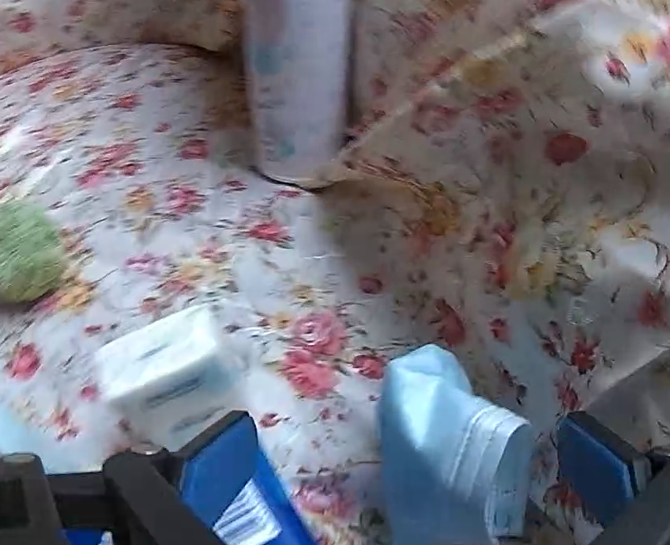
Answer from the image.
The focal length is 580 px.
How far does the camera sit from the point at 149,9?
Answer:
Its depth is about 0.572 m.
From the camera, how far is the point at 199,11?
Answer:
Looks like 0.528 m.
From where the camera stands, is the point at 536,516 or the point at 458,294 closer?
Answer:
Pretty sure it's the point at 536,516.
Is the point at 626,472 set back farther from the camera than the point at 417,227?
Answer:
no
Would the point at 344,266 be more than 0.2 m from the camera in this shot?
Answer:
yes
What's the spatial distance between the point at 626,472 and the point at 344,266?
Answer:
Roughly 0.248 m in a straight line.
